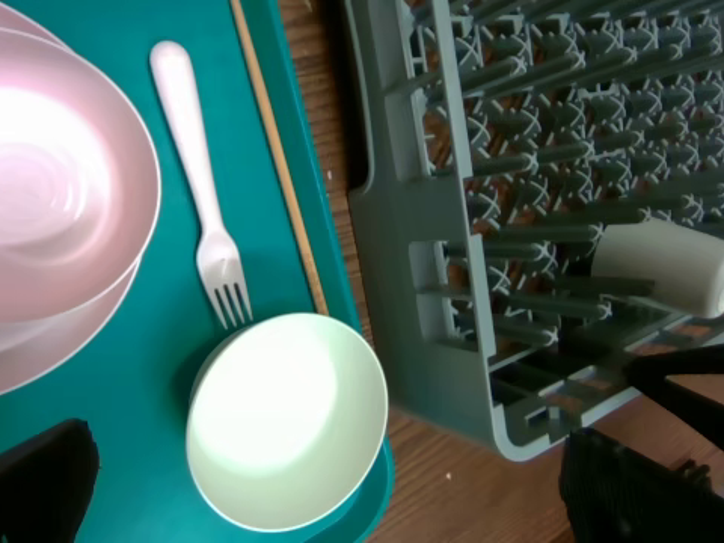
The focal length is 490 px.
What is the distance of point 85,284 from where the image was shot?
0.231 meters

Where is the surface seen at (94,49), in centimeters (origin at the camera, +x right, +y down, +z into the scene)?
(-14.0, -11.7, 24.6)

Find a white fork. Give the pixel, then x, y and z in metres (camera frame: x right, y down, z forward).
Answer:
(196, 180), at (-0.092, -0.051, 0.266)

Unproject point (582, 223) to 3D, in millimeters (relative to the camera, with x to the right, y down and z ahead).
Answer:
(176, -38, 402)

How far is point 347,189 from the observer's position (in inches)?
13.03

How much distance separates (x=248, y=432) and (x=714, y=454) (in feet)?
1.846

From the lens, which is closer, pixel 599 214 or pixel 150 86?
pixel 150 86

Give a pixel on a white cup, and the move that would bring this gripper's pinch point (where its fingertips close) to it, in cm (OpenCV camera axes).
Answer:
(668, 264), offset (23.3, -3.9, 27.9)

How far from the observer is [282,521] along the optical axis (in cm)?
26.6

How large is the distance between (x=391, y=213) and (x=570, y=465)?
218 millimetres

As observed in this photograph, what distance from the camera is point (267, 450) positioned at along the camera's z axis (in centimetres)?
29.9

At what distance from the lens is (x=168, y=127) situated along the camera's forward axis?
26.5 centimetres

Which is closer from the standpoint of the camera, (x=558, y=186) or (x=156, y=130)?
(x=156, y=130)

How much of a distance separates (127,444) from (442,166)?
9.17 inches

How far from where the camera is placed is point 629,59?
42.9 cm

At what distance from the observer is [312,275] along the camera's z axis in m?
0.312

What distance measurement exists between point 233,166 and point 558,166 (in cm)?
27.1

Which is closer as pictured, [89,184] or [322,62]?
[89,184]

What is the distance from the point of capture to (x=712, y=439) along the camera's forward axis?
290 mm

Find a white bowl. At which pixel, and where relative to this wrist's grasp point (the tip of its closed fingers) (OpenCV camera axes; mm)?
(285,423), offset (-41, 62, 212)
